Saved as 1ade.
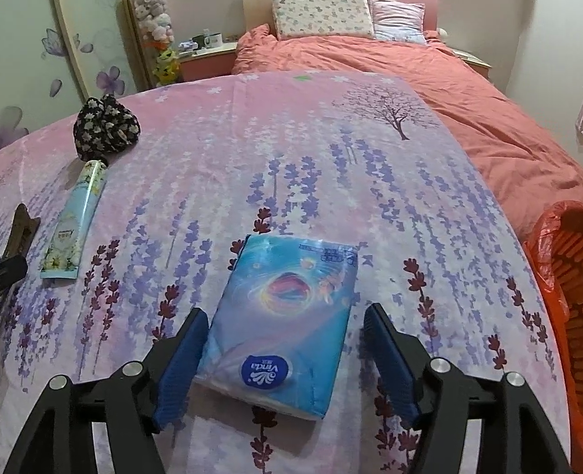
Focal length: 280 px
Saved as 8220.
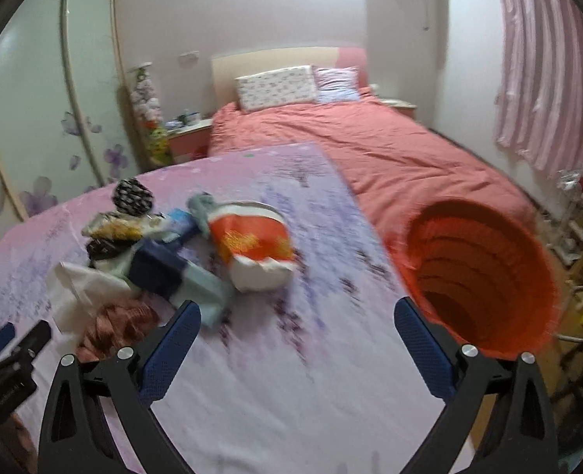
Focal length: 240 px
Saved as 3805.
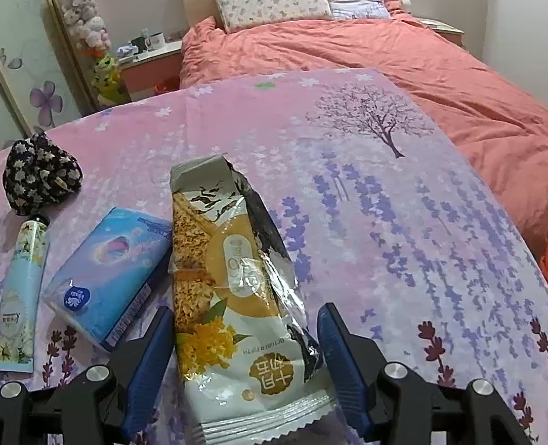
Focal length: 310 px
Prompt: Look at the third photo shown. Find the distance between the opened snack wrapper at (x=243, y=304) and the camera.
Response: ~10.8 cm

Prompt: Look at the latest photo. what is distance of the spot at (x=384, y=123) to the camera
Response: ~23.8 cm

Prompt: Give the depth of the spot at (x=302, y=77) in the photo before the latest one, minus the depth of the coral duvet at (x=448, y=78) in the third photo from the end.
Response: 67.4 cm

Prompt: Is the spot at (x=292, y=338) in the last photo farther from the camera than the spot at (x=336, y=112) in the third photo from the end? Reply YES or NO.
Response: NO

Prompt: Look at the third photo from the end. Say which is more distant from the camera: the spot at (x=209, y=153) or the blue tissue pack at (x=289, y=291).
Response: The spot at (x=209, y=153)

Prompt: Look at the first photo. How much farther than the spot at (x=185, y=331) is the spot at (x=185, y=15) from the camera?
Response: ~138.7 cm

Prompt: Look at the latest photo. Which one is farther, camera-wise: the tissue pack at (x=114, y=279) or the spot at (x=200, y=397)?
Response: The tissue pack at (x=114, y=279)

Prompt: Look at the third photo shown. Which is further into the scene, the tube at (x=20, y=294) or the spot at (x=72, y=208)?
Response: The spot at (x=72, y=208)

